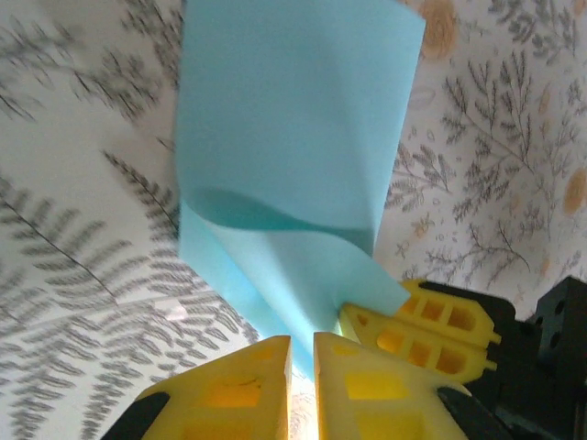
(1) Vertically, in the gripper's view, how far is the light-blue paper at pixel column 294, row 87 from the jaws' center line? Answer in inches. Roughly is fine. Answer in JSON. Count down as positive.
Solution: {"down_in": -2}
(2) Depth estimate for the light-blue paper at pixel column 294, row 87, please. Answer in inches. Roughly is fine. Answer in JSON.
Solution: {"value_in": 5}
